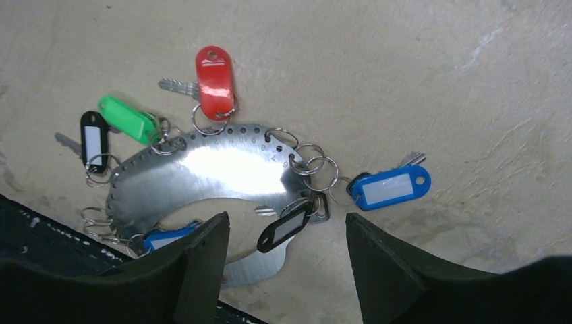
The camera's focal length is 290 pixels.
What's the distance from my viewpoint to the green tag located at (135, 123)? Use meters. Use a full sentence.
Looking through the camera, the green tag located at (135, 123) is about 0.208 m away.
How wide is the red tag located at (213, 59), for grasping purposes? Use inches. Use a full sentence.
To fit around the red tag located at (213, 59), the fingers should spread 0.9 in.
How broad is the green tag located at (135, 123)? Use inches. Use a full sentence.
The estimated width of the green tag located at (135, 123) is 0.7 in.
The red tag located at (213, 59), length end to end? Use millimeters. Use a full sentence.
The longest visible dimension of the red tag located at (213, 59) is 49 mm.
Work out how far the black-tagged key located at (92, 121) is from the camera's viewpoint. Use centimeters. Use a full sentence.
Along the camera's viewing axis, the black-tagged key located at (92, 121) is 22.3 cm out.
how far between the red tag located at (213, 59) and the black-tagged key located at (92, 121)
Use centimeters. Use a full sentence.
Between the red tag located at (213, 59) and the black-tagged key located at (92, 121), the distance is 11.2 cm.
